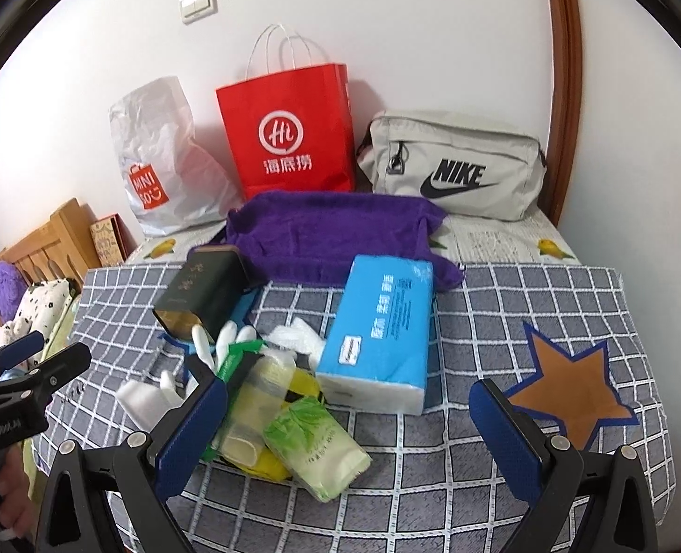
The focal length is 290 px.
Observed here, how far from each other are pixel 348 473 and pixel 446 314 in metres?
0.21

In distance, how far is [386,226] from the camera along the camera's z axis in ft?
1.51

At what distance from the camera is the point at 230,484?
0.628ft

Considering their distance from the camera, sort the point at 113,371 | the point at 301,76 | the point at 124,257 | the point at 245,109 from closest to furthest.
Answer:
the point at 113,371 → the point at 301,76 → the point at 245,109 → the point at 124,257

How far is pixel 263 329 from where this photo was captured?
0.33m

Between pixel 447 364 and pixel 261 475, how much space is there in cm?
20.1

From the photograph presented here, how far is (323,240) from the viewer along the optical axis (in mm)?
452

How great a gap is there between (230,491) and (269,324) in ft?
0.64

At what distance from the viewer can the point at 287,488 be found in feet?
0.62

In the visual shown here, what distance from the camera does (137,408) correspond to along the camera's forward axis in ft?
0.63

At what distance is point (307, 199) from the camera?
1.737 feet

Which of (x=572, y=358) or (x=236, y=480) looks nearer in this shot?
(x=236, y=480)

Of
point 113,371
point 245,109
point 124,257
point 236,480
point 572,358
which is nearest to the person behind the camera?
point 236,480

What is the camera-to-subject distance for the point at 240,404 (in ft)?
0.70

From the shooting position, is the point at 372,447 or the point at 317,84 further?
the point at 317,84

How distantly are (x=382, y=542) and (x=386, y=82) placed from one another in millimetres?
705

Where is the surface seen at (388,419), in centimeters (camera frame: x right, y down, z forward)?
(4.2, 12.6, 22.9)

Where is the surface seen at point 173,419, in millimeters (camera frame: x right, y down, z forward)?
(-52, 43, 70)

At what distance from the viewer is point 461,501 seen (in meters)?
0.15

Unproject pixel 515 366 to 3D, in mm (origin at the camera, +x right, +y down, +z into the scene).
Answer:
(183, 91, 249)

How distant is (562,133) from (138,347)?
36.33 inches

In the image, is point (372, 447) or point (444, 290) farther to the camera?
point (444, 290)

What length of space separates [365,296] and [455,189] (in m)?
0.31
